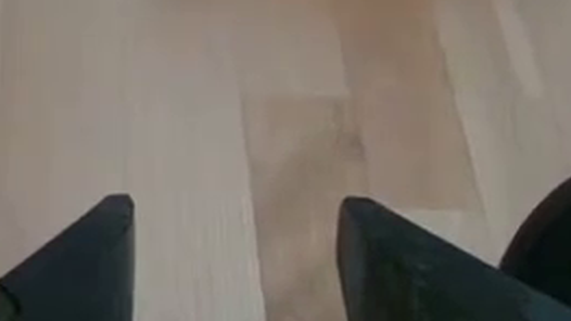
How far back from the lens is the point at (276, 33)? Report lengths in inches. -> About 11.3 inches.
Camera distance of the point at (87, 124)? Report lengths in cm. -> About 24.1 centimetres.
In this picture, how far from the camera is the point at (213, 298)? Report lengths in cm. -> About 23.1 centimetres.
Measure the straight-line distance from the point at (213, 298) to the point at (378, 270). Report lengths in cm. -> About 14.5 centimetres.
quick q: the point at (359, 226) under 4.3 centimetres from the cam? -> No.
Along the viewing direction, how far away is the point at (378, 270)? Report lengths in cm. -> About 9.4 centimetres.
